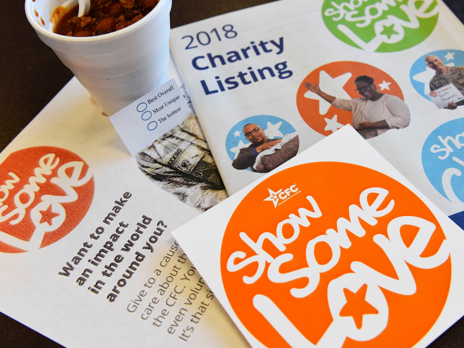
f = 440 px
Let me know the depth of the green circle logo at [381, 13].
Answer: 380mm
